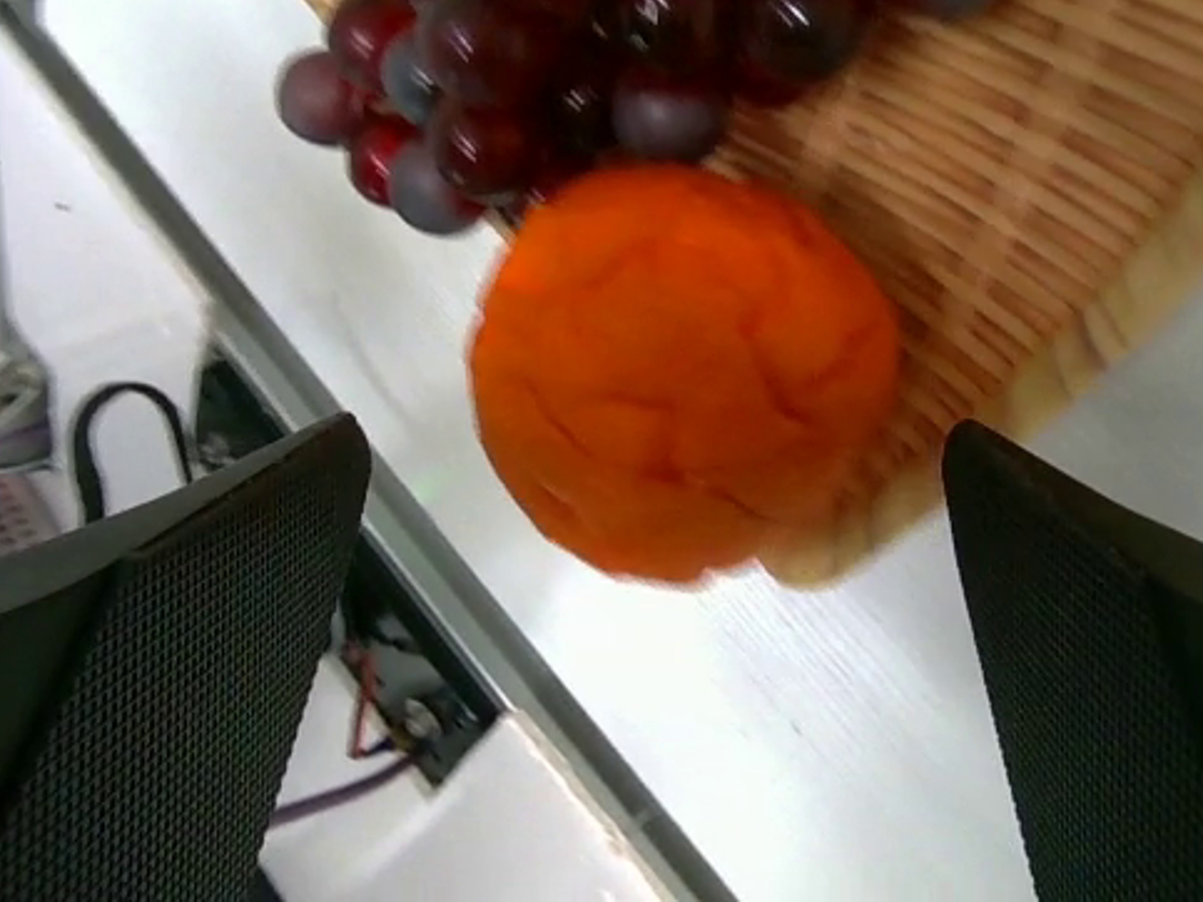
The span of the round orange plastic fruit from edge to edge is 62 mm.
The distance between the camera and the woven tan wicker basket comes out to 130 mm.
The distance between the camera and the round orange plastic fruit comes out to 132 mm.
